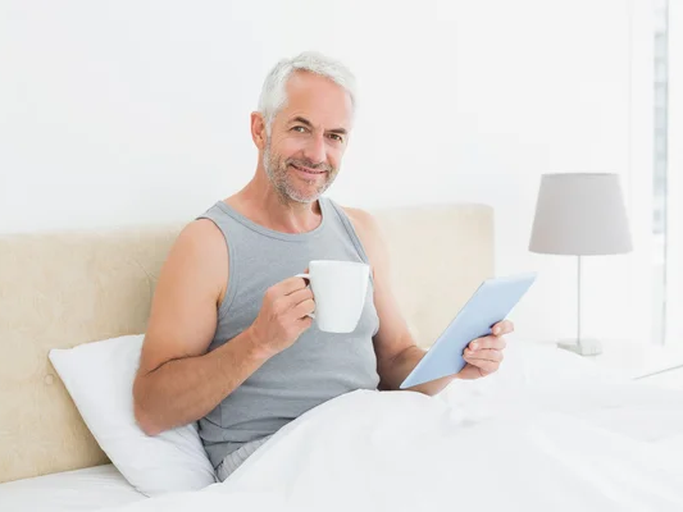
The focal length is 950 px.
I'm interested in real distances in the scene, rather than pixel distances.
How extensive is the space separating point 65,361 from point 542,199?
1556 mm

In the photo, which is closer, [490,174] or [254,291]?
[254,291]

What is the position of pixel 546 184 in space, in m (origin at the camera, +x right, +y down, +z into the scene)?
(0.60, -0.21, 2.80)

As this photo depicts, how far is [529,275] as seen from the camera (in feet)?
5.33

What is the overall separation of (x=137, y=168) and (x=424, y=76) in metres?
0.96

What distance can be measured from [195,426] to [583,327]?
76.9 inches

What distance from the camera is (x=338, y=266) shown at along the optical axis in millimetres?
1398

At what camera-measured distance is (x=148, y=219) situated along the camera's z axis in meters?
2.15

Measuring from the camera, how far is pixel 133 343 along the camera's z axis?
184cm

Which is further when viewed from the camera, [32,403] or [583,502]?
[32,403]

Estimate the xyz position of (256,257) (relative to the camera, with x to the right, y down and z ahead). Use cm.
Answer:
(-16, 0, 179)

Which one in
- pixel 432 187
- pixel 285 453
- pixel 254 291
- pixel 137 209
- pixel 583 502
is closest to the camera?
pixel 583 502

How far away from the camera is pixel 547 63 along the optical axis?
122 inches

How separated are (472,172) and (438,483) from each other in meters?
1.70

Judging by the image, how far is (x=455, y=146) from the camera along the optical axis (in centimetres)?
283

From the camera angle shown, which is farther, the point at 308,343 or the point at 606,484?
the point at 308,343

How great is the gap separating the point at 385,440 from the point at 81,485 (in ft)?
1.94

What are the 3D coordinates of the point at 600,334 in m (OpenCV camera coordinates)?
(0.94, 0.29, 3.46)

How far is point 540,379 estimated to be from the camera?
2.22m

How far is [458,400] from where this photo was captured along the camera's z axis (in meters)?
2.02

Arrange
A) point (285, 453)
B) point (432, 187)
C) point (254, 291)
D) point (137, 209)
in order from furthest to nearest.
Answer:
point (432, 187)
point (137, 209)
point (254, 291)
point (285, 453)

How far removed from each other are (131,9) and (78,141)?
1.03ft

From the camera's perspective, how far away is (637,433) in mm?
1554
